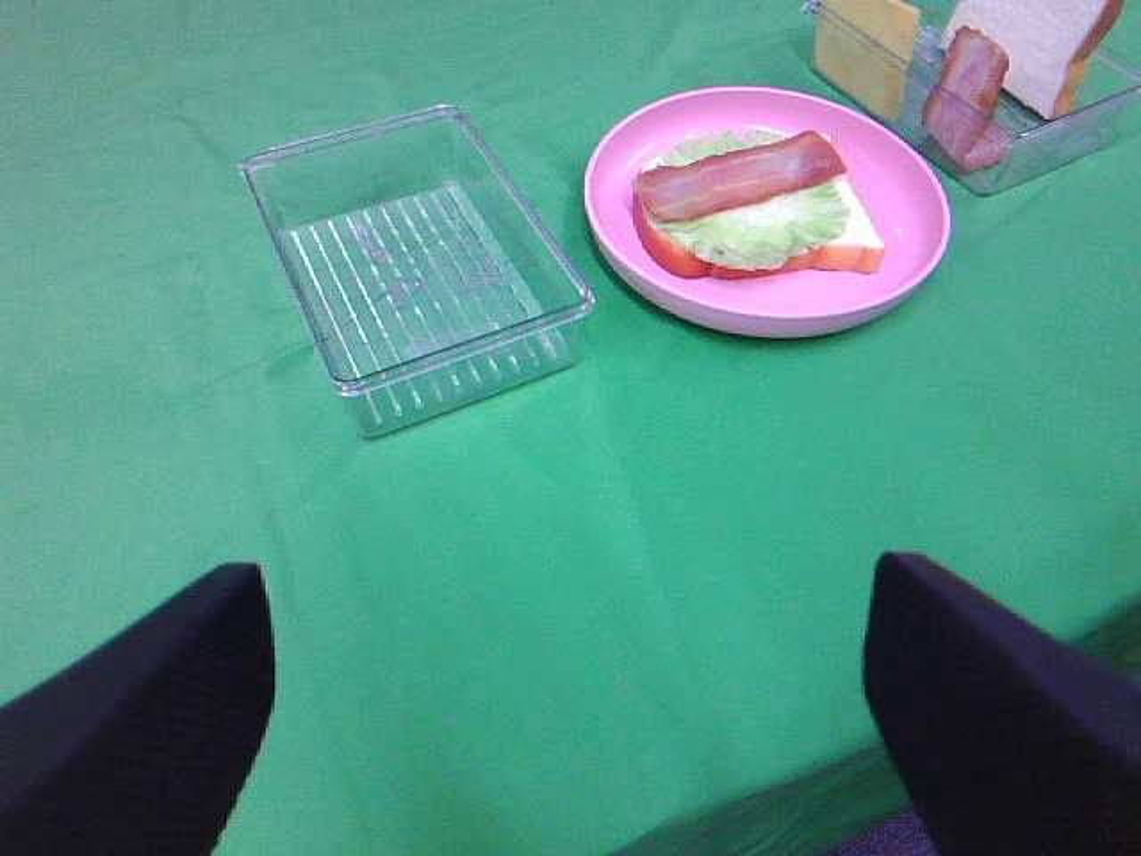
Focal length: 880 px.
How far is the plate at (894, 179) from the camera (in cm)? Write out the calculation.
Physical size ≈ 20.8 cm
Edges: (587, 211), (949, 211)
Size in pixels = 949 - 587 = 362 px
Distance from the camera = focal length · physical size / size in pixels = 880 · 20.8 / 362 = 50.6 cm
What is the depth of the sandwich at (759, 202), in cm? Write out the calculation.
Physical size ≈ 13.3 cm
Edges: (633, 208), (857, 198)
Size in pixels = √((857 - 633)² + (208 - 198)²) = 224 px
Distance from the camera = focal length · physical size / size in pixels = 880 · 13.3 / 224 = 52.2 cm
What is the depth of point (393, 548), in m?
0.401
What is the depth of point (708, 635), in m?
0.377
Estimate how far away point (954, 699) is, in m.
0.099
